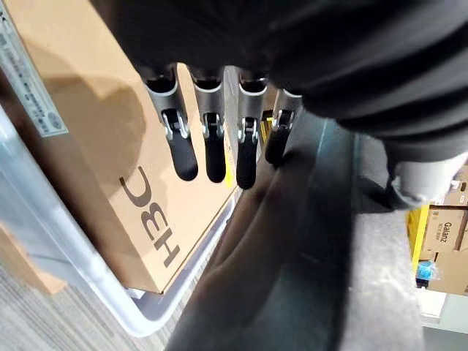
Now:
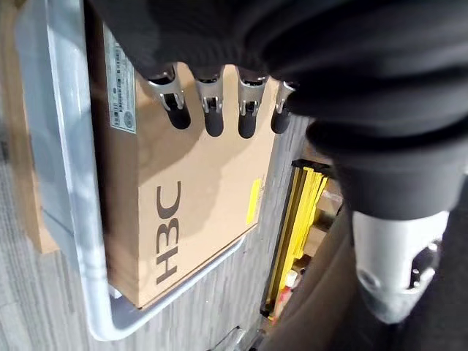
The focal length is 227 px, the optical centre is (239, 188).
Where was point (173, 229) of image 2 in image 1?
[157, 213]
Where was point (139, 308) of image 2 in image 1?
[161, 293]
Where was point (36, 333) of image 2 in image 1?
out of view
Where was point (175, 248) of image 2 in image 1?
[168, 229]
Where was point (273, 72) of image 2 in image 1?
on the gripper
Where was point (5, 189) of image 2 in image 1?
out of view
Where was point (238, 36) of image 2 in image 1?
on the gripper
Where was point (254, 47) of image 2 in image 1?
on the gripper
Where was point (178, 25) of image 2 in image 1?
on the gripper
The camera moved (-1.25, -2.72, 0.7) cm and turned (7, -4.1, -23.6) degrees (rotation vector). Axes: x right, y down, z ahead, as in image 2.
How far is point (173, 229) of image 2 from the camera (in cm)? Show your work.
Match in image 1: (157, 213)
Lens distortion: small
Without the rotation = (157, 213) rotated by (-7, 4.1, 23.6) degrees = (165, 208)
Shift in y = 208 - 229 = -21 px
Pixels from centre = 208 - 188 = 20 px
Depth = (focal length · move down - pixels from centre · move ahead) / shift = (227 · (-2.72) - 20 · 0.7) / (-21) = (-617.44 - 14) / (-21) = -631.44 / (-21) = 30.1 cm
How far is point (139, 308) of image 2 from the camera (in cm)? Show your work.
Match in image 1: (161, 293)
Lens distortion: small
Without the rotation = (161, 293) rotated by (-7, 4.1, 23.6) degrees = (133, 285)
Shift in y = 285 - 308 = -23 px
Pixels from centre = 285 - 188 = 97 px
Depth = (focal length · move down - pixels from centre · move ahead) / shift = (227 · (-2.72) - 97 · 0.7) / (-23) = (-617.44 - 67.9) / (-23) = -685.34 / (-23) = 29.8 cm
